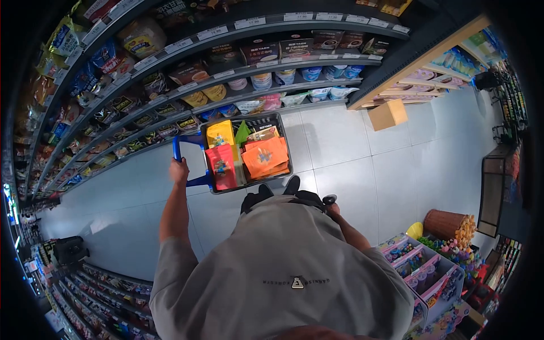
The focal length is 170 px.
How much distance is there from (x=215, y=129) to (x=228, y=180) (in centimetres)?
28.2

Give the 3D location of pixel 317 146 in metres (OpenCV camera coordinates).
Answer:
(0.421, -0.202, 1.406)

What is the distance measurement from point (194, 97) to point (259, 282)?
957 millimetres

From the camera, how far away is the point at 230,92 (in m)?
1.07

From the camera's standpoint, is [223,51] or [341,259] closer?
[341,259]

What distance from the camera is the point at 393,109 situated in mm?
1016

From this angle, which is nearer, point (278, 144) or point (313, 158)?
point (278, 144)

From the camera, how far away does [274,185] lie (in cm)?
143.8

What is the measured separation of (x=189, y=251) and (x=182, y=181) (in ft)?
0.96

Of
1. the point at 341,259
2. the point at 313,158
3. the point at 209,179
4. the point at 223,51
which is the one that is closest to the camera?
the point at 341,259

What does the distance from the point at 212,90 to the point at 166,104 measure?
11.17 inches

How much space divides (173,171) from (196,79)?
437 millimetres

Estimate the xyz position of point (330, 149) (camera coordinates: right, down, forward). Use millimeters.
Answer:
(534, -175, 1401)

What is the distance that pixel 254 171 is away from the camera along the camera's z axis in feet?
3.07

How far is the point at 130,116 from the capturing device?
708mm

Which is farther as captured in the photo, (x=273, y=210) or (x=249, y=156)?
(x=249, y=156)

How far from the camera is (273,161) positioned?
0.94 m

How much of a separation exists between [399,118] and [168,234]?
157.4 cm

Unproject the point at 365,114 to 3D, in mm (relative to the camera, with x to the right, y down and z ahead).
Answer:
(887, -504, 1342)

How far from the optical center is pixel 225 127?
86.5 centimetres

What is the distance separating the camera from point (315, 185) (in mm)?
1440

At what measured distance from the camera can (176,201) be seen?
46.6 cm

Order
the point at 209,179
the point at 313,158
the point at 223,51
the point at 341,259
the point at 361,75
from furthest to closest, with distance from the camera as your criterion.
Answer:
the point at 313,158
the point at 361,75
the point at 209,179
the point at 223,51
the point at 341,259
